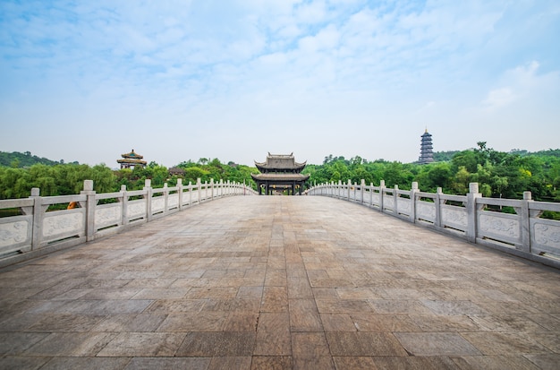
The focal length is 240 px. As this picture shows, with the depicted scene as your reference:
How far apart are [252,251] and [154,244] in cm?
225

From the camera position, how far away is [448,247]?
5.07 m

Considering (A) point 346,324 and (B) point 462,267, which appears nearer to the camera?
(A) point 346,324

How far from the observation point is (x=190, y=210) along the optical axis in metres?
10.9

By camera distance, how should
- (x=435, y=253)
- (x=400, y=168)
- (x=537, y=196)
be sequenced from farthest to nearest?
(x=400, y=168), (x=537, y=196), (x=435, y=253)

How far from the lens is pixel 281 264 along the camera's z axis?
383 centimetres

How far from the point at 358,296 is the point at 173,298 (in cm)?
211

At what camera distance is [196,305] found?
2.60 m

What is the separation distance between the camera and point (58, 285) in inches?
123

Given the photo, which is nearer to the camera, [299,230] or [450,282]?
[450,282]

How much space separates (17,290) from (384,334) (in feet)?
13.7

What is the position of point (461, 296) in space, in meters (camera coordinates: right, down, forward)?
(2.14, 1.31, 2.88)

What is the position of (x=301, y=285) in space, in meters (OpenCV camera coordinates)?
(0.27, 1.27, 3.08)

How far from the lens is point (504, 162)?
35.8m

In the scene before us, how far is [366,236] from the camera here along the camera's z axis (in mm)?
6020

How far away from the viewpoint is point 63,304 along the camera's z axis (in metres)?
2.63

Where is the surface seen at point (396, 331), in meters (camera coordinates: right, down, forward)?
(1.04, 1.31, 2.17)

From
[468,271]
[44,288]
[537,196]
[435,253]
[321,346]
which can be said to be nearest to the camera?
[321,346]

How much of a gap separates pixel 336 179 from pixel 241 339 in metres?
51.9

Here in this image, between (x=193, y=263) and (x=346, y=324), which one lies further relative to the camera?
(x=193, y=263)

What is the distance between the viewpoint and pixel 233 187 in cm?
2275

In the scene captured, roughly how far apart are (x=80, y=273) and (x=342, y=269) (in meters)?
3.81

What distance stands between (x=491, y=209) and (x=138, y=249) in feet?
133
